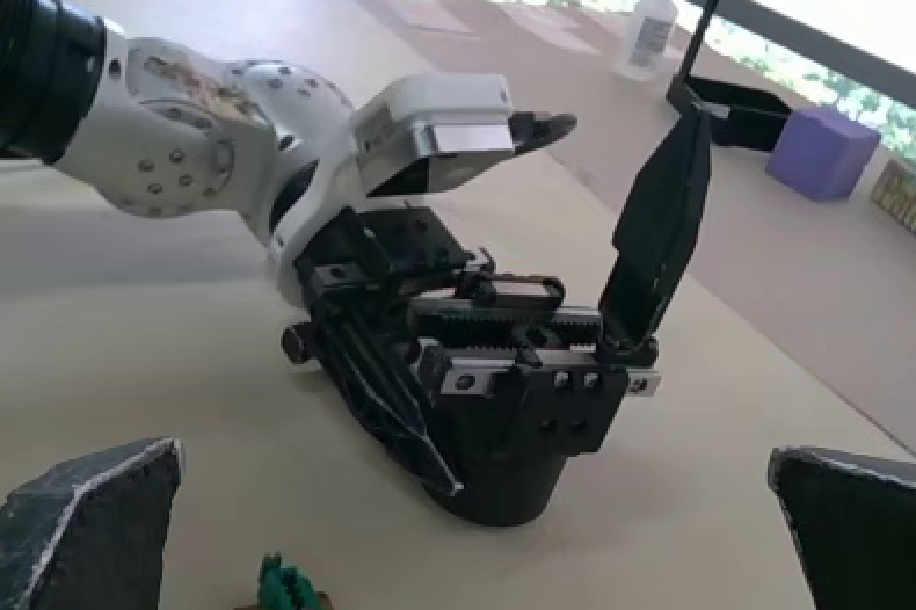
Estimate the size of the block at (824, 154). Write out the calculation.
Physical size ≈ 6.0 cm
Opposite edges: (781, 132), (859, 173)
Size in the image = √((859 - 781)² + (173 - 132)²) = 88 px
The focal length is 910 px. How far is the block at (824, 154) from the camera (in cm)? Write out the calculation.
Distance = focal length × physical size / size in the image = 910 × 6.0 / 88 = 62.0 cm
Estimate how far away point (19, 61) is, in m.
0.297
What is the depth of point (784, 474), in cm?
10.1
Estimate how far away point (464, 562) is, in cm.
28.5
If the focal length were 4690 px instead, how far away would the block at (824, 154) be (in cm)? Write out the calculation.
Distance = focal length × physical size / size in the image = 4690 × 6.0 / 88 = 319.8 cm
